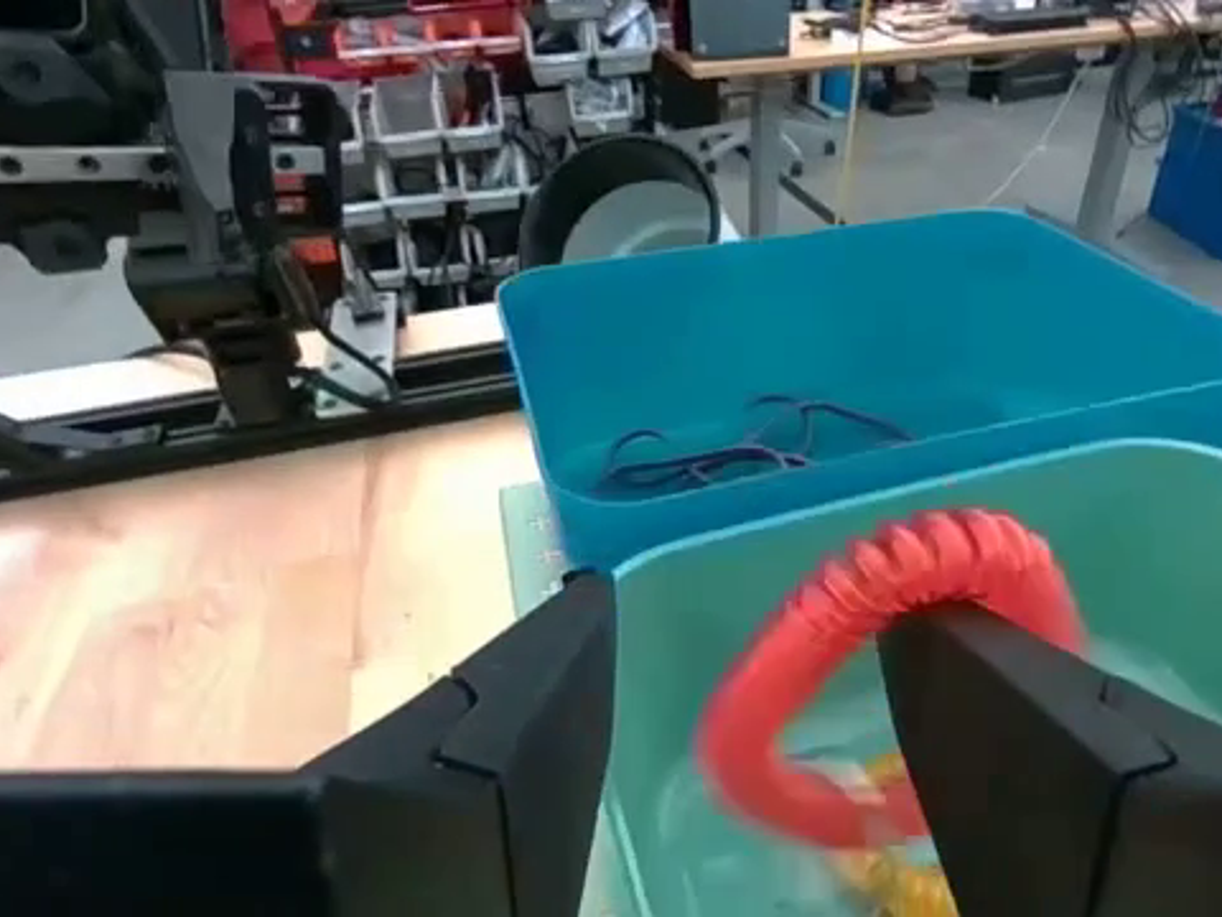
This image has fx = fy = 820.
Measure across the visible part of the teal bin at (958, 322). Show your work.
Real size: about 19.7 cm
Opposite edges: (529, 428), (1186, 296)
Size in the image = sqrt((1186 - 529)^2 + (428 - 296)^2) = 670 px
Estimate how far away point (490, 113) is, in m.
1.978
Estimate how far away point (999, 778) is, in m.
0.075
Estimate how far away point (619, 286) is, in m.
0.260
